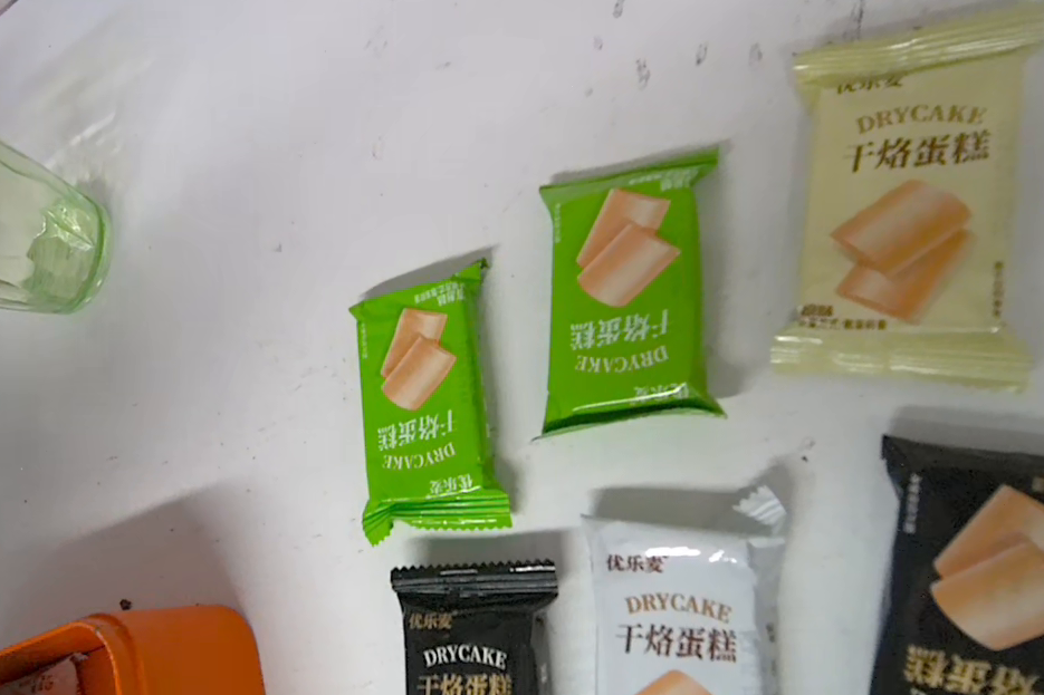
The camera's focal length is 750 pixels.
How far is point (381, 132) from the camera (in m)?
0.289
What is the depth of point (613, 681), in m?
0.202
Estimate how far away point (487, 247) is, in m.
0.259
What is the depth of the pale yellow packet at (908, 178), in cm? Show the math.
Physical size: about 8.4 cm
Opposite edges: (901, 376), (915, 27)
Size in the image = sqrt((915 - 901)^2 + (376 - 27)^2) = 349 px
Distance = focal length * physical size / size in the image = 750 * 8.4 / 349 = 18.1 cm
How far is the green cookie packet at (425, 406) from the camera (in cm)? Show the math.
Physical size: about 7.5 cm
Opposite edges: (414, 288), (437, 529)
Size in the image = sqrt((437 - 414)^2 + (529 - 288)^2) = 242 px
Distance = focal length * physical size / size in the image = 750 * 7.5 / 242 = 23.2 cm
